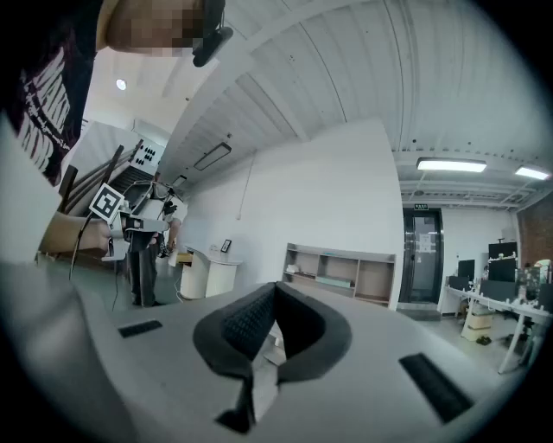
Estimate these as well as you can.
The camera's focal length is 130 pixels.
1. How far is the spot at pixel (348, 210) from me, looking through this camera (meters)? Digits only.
1.07
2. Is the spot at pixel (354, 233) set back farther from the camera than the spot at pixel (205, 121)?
no
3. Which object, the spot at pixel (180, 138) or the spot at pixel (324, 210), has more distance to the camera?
spot at pixel (180, 138)
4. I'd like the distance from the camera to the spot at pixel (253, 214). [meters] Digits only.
1.76
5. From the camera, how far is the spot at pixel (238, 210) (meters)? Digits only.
1.99
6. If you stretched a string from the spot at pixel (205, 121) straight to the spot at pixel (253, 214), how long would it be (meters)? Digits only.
1.63
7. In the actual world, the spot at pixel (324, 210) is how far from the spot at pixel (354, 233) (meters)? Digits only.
0.35
